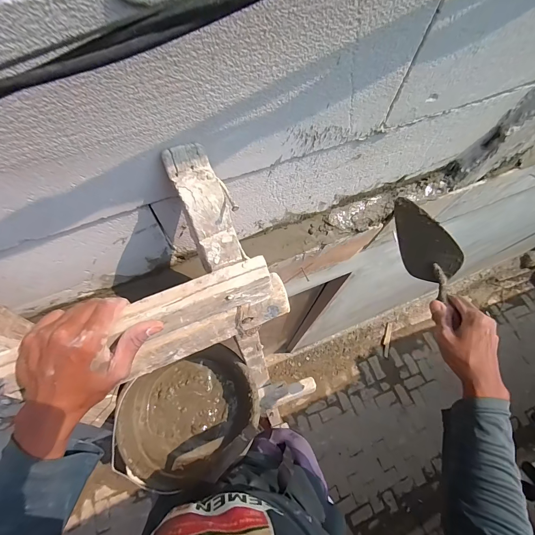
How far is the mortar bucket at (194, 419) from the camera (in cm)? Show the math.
Edges: (187, 356), (186, 488)
Real span ≈ 24.9 cm
Span in the image = sqrt((187 - 186)^2 + (488 - 356)^2) = 132 px
Focal length ≈ 310 px
Distance from the camera = focal length * real span / span in the image = 310 * 24.9 / 132 = 58.5 cm
